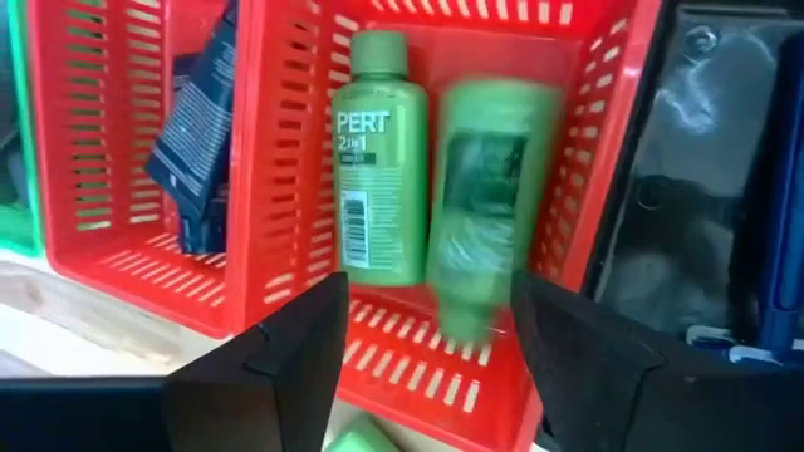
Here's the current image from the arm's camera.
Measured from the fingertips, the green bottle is 4 centimeters away.
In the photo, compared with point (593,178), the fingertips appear lower.
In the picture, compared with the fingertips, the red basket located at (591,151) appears higher.
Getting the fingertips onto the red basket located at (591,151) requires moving 4 centimeters to the right, 4 centimeters up and 1 centimeter forward.
